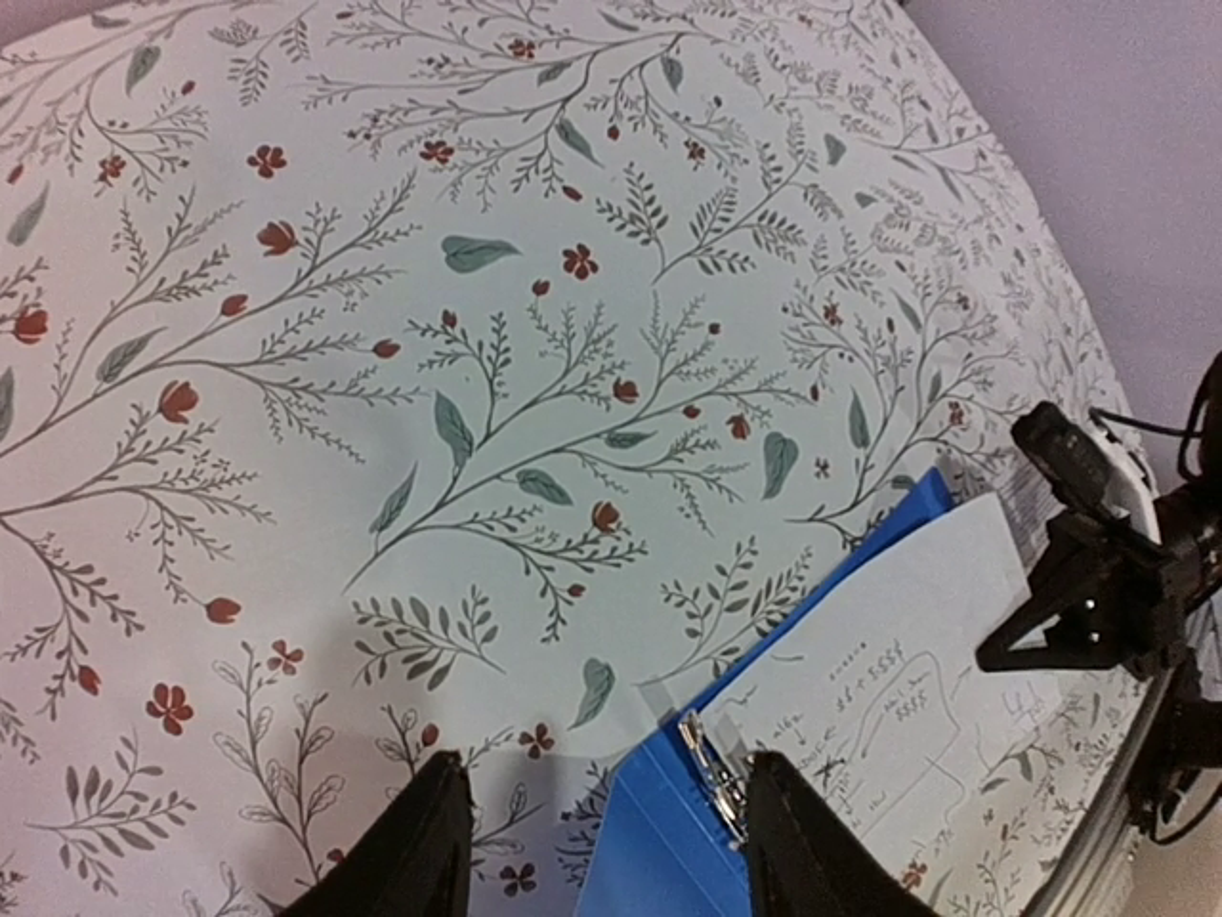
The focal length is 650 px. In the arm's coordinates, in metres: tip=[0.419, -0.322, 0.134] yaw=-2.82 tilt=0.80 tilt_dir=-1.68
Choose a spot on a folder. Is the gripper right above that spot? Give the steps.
Folder: pixel (669, 858)
Where the gripper would land: (455, 697)
Offset right in the image ≈ 0.077 m
Offset up in the image ≈ -0.065 m
Image right, in the arm's axes = (cos(yaw), sin(yaw)) = (cos(-2.82), sin(-2.82)) = (-0.949, -0.316)
Image up, in the arm's axes = (-sin(yaw), cos(yaw)) = (0.316, -0.949)
Move = offset right × image right + offset up × image up = 0.077 × (-0.949, -0.316) + (-0.065) × (0.316, -0.949) = (-0.094, 0.037) m
Goal = tip + move = (0.419, -0.322) + (-0.094, 0.037) = (0.325, -0.285) m
Length of the move = √((-0.094)² + 0.037²) = 0.101 m
Lined up (within 0.02 m)? 0.101 ≥ 0.02, so no
